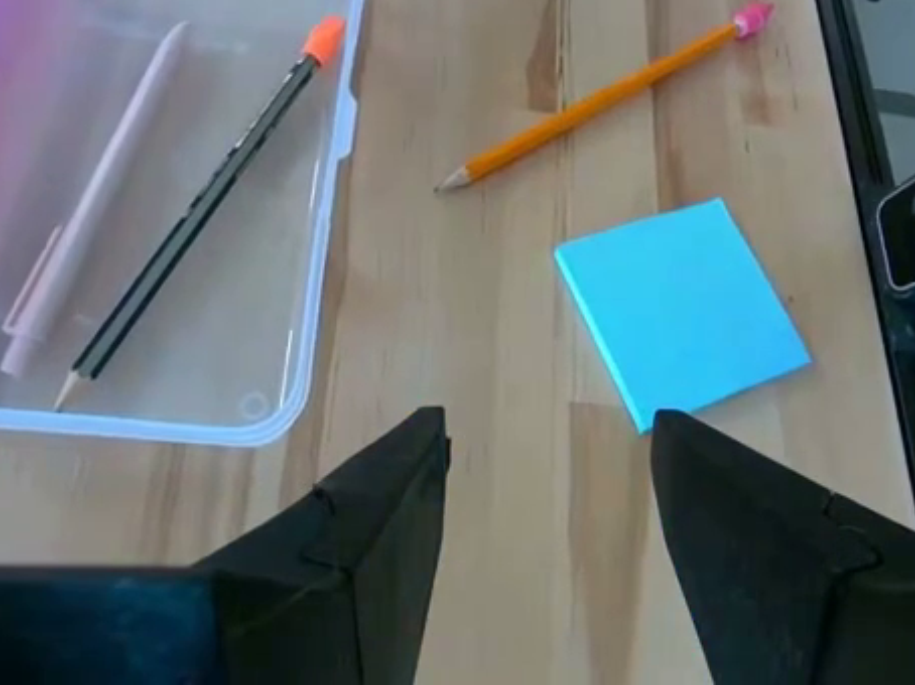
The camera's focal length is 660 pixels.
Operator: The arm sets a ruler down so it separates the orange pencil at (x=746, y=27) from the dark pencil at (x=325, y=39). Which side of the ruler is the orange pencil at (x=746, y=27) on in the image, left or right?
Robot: right
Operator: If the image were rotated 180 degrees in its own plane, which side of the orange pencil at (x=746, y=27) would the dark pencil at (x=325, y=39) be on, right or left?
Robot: right
